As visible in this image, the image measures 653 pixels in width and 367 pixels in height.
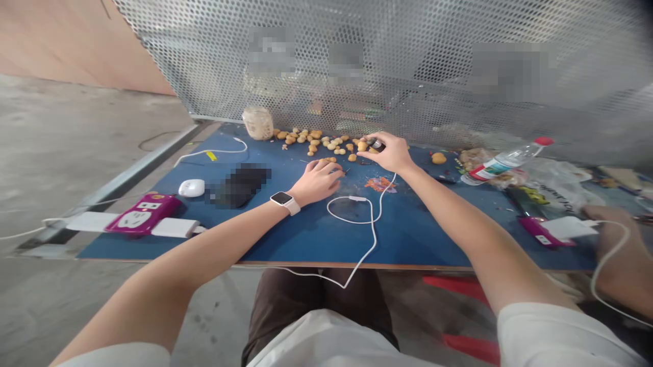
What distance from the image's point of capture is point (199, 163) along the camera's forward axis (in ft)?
1.406

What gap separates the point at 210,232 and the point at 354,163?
44.2 cm

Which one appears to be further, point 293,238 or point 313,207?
point 313,207

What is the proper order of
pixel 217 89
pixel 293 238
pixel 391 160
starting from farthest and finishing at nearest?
pixel 217 89 → pixel 391 160 → pixel 293 238

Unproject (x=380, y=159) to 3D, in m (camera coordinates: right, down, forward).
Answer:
(0.132, -0.083, 0.373)

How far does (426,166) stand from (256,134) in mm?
613

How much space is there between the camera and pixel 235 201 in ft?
1.202

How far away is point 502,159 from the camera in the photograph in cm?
46.0

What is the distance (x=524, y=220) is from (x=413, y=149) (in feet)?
1.443

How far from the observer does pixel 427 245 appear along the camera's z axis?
0.346 m

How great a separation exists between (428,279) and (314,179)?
1253 millimetres

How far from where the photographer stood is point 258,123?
18.92 inches

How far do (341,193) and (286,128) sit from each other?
406 millimetres

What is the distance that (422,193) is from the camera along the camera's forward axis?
339 mm

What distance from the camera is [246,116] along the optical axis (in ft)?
1.538

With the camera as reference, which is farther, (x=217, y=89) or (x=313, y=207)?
(x=217, y=89)

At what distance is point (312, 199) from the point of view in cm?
34.4

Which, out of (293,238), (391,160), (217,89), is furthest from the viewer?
(217,89)

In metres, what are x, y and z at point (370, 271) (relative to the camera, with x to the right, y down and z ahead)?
(0.160, 0.388, 0.539)

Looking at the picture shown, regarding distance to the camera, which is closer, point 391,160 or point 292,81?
point 391,160

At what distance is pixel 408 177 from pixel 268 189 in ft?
1.089

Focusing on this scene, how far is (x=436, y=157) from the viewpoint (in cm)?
60.4

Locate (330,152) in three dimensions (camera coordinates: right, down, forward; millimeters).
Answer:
(25, -154, 553)
